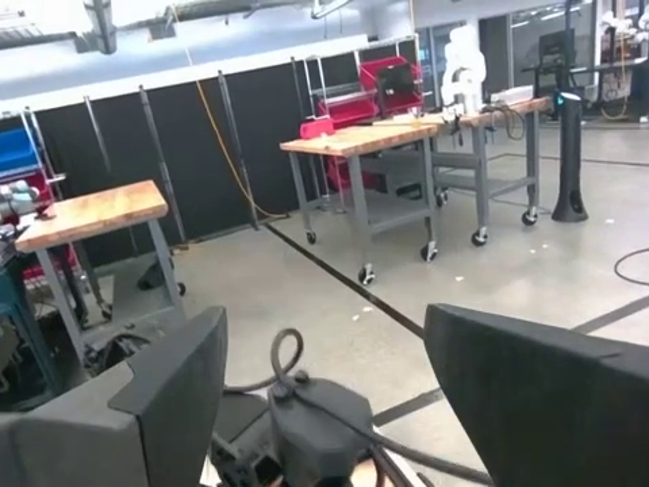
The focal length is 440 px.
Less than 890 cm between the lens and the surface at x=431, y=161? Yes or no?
yes

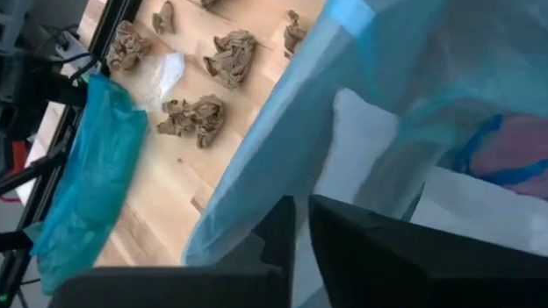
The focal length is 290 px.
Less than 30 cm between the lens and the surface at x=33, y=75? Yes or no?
no

